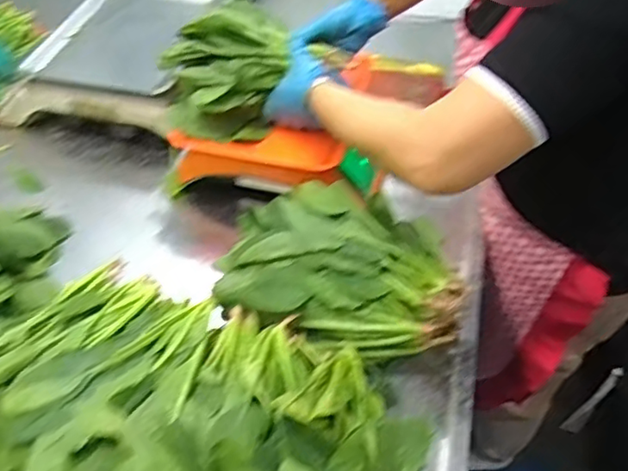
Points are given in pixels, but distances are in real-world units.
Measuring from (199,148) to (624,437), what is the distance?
1.20 metres

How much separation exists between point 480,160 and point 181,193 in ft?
1.60

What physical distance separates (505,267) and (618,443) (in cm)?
84.1

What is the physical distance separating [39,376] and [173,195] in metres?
0.38

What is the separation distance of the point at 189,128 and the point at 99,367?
13.51 inches

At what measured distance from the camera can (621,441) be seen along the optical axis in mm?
1411

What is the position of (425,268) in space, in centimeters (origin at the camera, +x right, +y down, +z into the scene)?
(12.0, 3.5, 65.8)

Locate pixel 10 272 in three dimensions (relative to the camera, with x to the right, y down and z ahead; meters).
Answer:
(-0.359, 0.044, 0.724)

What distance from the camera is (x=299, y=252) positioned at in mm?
672

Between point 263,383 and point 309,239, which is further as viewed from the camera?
point 309,239

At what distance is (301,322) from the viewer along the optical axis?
67.1cm

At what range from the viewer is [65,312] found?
2.127 feet

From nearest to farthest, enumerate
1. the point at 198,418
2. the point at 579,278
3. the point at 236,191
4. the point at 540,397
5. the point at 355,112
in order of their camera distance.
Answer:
the point at 198,418
the point at 355,112
the point at 579,278
the point at 236,191
the point at 540,397

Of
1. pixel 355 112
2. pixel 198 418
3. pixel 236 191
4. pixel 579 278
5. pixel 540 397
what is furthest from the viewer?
pixel 540 397

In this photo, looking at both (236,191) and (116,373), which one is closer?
(116,373)

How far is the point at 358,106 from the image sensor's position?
0.61m

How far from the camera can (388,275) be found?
66.3 centimetres

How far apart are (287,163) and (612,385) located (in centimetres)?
103.9

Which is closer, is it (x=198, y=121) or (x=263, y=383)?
(x=263, y=383)

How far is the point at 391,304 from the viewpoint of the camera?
661 mm

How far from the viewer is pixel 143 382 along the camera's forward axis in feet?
1.87

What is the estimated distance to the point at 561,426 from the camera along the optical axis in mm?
1433

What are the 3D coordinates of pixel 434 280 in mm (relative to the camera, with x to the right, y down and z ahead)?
(129, 48, 656)
